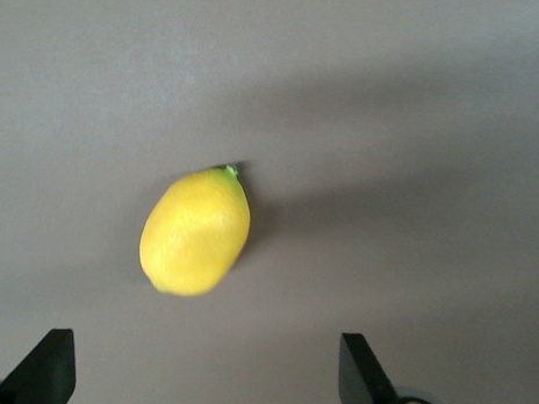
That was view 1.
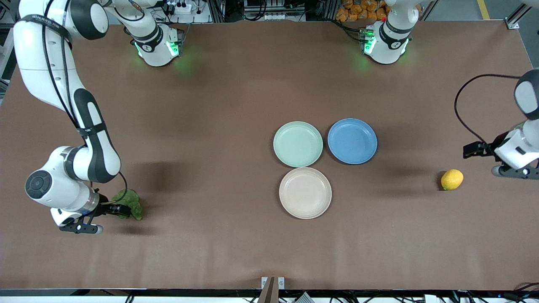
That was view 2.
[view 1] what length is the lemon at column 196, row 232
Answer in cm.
It comes to about 8.6 centimetres.
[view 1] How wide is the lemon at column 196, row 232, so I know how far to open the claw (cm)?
Looks like 6.1 centimetres.
